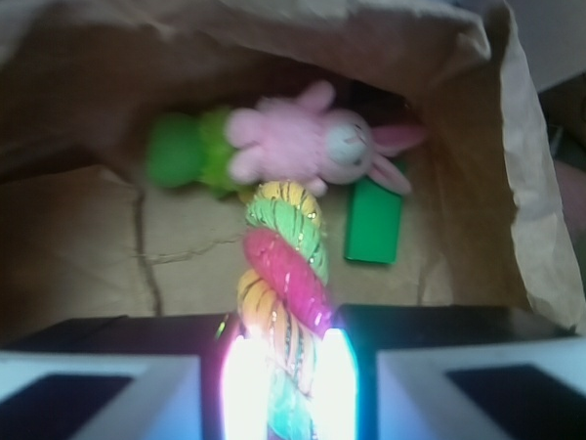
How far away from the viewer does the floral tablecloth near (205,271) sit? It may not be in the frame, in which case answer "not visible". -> not visible
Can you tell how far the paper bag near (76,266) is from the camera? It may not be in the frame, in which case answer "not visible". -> 16.2 centimeters
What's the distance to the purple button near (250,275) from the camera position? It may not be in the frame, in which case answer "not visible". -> not visible
